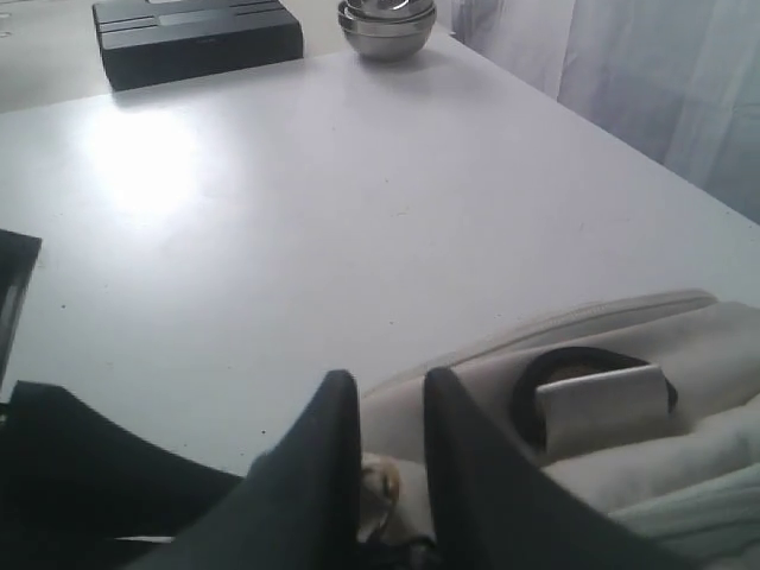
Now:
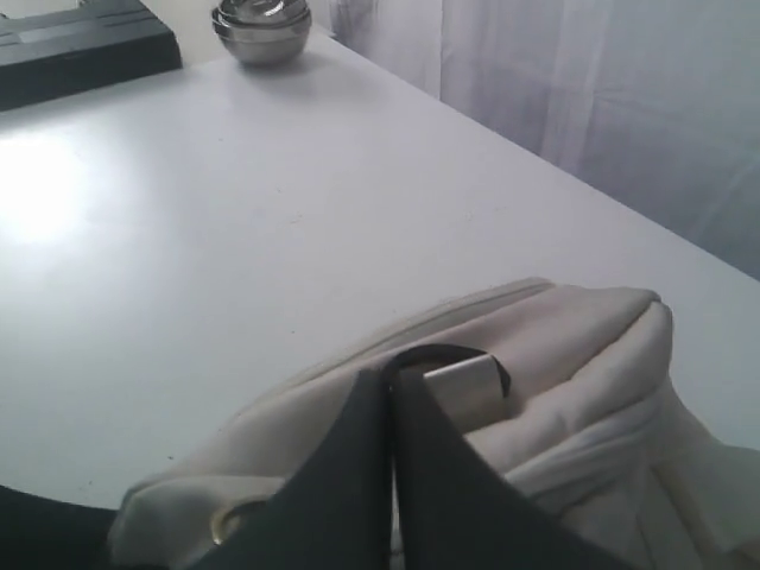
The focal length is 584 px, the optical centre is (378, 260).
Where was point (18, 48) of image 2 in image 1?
[157, 29]
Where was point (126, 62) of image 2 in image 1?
[253, 49]
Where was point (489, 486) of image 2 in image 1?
on the gripper
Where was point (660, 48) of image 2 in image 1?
out of view
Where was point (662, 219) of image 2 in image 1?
out of view
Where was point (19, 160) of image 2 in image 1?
[150, 135]
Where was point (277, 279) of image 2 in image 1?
[378, 270]
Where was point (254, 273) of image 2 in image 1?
[357, 262]
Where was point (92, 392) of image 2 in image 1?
[197, 358]
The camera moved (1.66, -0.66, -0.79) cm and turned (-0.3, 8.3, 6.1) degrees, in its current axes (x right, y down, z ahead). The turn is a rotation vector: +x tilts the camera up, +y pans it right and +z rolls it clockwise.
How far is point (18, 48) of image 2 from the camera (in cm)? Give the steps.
Match in image 1: (157, 29)
Lens distortion: small
Corrected for the turn = (157, 29) rotated by (0.3, -8.3, -6.1) degrees = (27, 40)
Shift in x = 27 − 18 = 9 px, too small to triangulate
Depth by eye ≈ 79.5 cm
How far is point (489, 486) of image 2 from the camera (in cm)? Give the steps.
Match in image 1: it moves with the camera, so can't triangulate
Depth by eye ≈ 7.6 cm
